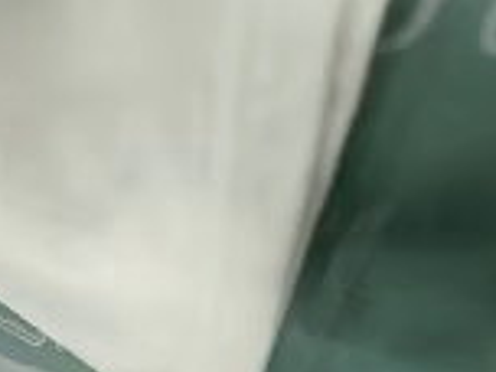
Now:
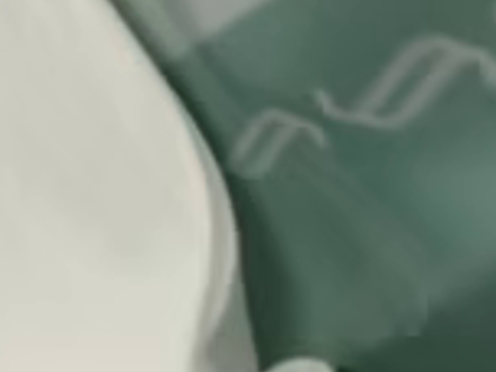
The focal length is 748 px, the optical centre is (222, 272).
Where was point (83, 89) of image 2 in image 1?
out of view
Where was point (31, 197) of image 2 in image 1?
out of view
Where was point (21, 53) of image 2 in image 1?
out of view
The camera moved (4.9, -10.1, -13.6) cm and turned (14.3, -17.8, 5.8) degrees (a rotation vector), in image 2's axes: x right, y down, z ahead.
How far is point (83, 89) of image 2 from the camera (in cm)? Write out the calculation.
Match in image 1: out of view, so can't triangulate
Depth by eye ~ 18.9 cm
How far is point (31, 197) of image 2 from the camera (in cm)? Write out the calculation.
Match in image 1: out of view, so can't triangulate
Depth by eye ~ 23.7 cm
